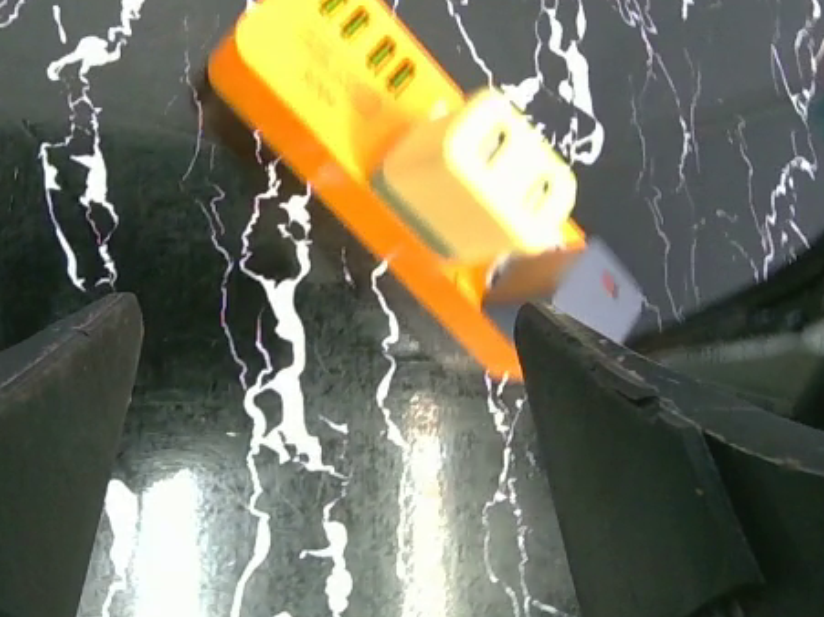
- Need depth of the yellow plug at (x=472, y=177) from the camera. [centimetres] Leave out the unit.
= 17.8
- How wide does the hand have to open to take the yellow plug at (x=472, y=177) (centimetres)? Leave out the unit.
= 4.6
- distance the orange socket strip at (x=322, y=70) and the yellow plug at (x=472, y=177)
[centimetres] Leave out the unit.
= 6.0
